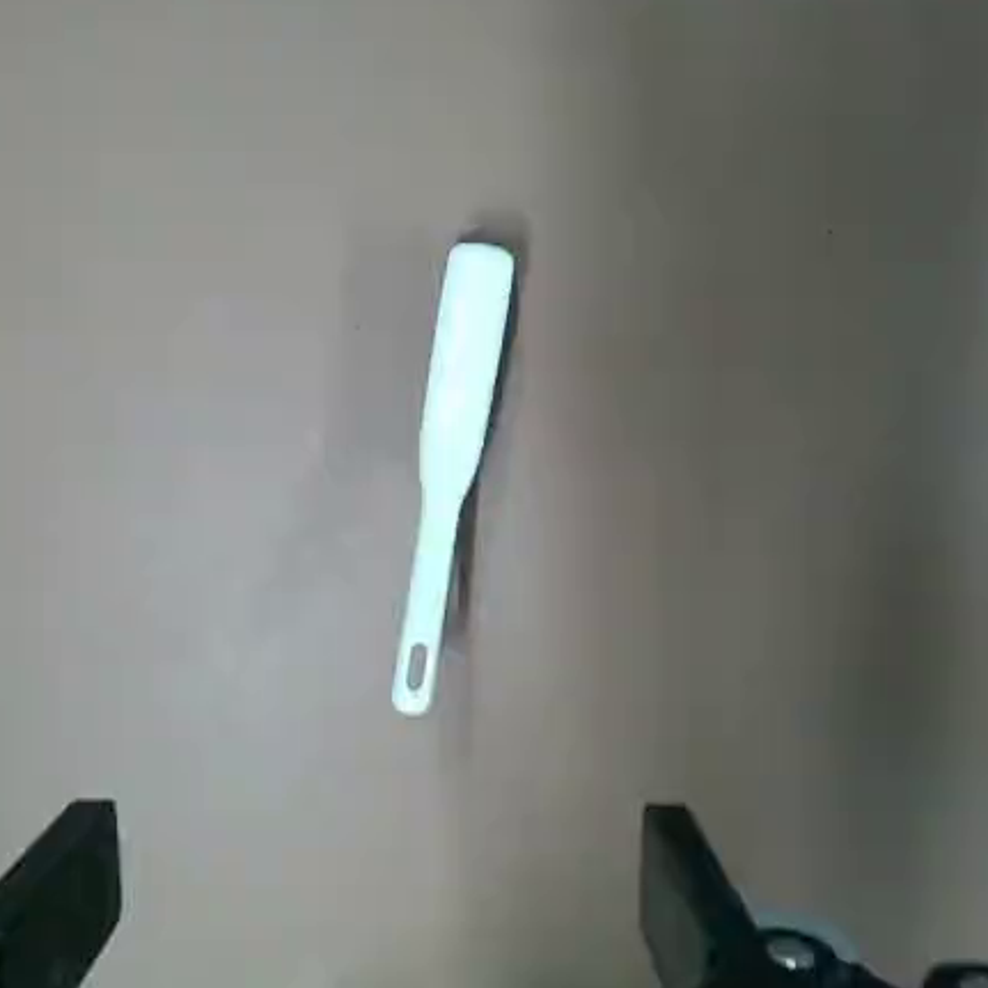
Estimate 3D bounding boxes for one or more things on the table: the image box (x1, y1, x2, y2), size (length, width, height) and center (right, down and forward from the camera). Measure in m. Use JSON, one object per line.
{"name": "white plastic spatula", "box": [392, 243, 513, 715], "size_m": [0.268, 0.040, 0.078], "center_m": [-0.029, -0.012, 0.539]}

